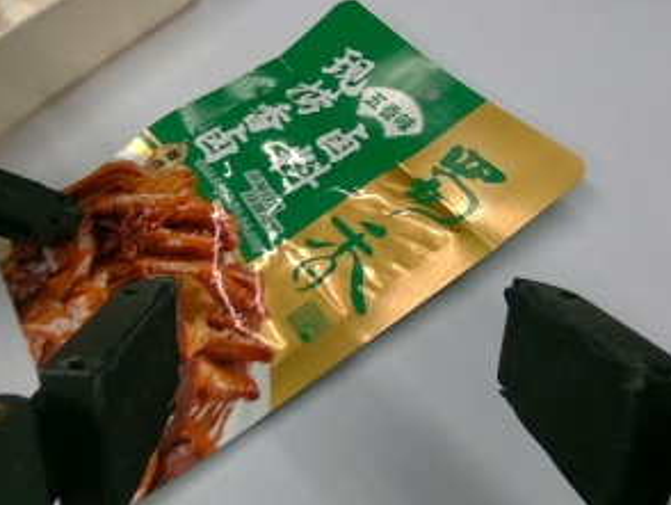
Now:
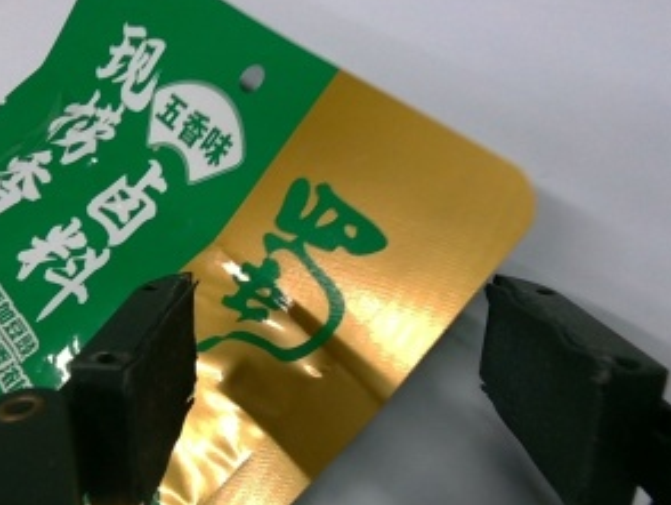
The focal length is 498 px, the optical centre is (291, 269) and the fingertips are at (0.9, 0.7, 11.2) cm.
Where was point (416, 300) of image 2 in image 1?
[518, 205]
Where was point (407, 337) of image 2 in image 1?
[509, 222]
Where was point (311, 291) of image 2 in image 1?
[458, 195]
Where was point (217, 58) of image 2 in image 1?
[409, 79]
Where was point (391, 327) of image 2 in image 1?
[502, 216]
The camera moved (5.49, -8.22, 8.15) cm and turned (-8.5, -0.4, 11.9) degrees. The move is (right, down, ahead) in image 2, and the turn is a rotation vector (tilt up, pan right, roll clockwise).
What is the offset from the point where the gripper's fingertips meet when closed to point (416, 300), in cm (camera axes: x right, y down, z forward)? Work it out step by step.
In image 1: (518, 205)
Lens distortion: small
Without the rotation = (518, 205) rotated by (8.5, 0.4, -11.9) degrees = (504, 80)
Shift in y = 80 - 300 = -220 px
Pixels from centre = 80 - 269 = -189 px
Depth = (focal length * move down - pixels from centre * move ahead) / shift = (498 * (-8.22) - (-189) * 8.15) / (-220) = (-4093.56 - (-1540.35)) / (-220) = -2553.21 / (-220) = 11.6 cm
Right of the camera = (x - centre x) * depth / focal length = (416 - 291) * 11.6 / 498 = 2.9 cm
Down from the camera = (y - centre y) * depth / focal length = (300 - 269) * 11.6 / 498 = 0.7 cm
Offset = (right, down, depth) - fingertips = (2.9, 0.7, 11.6) - (0.9, 0.7, 11.2) = (2.0, 0.0, 0.4) cm
Is that point where the fingertips would close? maybe
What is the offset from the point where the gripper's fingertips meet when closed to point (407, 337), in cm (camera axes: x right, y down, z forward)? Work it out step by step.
In image 1: (509, 222)
Lens distortion: small
Without the rotation = (509, 222) rotated by (8.5, 0.4, -11.9) degrees = (498, 100)
Shift in y = 100 - 337 = -237 px
Pixels from centre = 100 - 269 = -169 px
Depth = (focal length * move down - pixels from centre * move ahead) / shift = (498 * (-8.22) - (-169) * 8.15) / (-237) = (-4093.56 - (-1377.35)) / (-237) = -2716.21 / (-237) = 11.5 cm
Right of the camera = (x - centre x) * depth / focal length = (407 - 291) * 11.5 / 498 = 2.7 cm
Down from the camera = (y - centre y) * depth / focal length = (337 - 269) * 11.5 / 498 = 1.6 cm
Offset = (right, down, depth) - fingertips = (2.7, 1.6, 11.5) - (0.9, 0.7, 11.2) = (1.8, 0.9, 0.3) cm
Is that point where the fingertips would close? yes
